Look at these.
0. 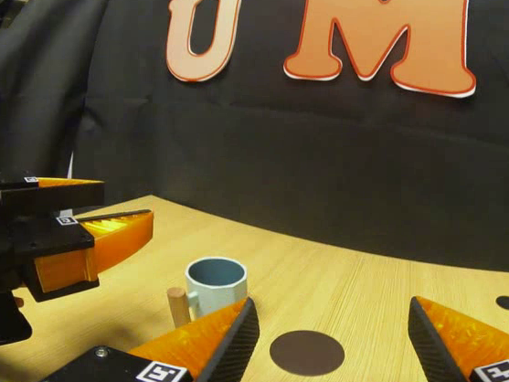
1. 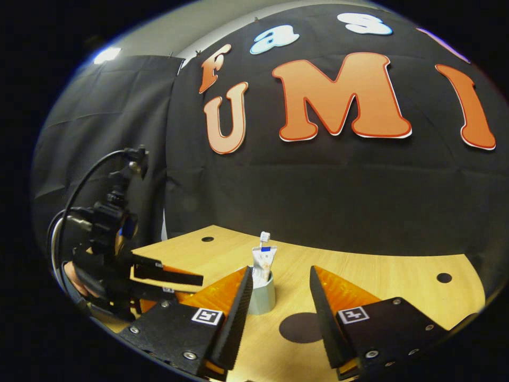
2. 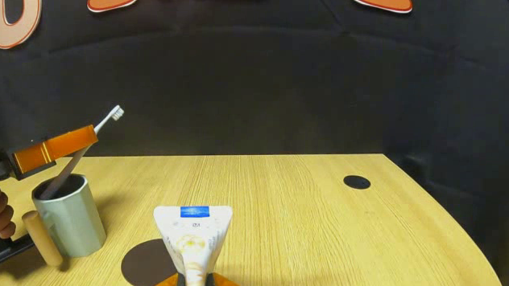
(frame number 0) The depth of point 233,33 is 22.8 in.
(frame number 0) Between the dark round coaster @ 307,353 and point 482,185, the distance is 16.3 in.
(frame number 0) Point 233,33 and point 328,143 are 14.2 in apart.
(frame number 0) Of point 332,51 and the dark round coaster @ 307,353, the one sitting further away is point 332,51.
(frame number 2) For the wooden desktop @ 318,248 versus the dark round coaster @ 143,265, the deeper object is the wooden desktop.
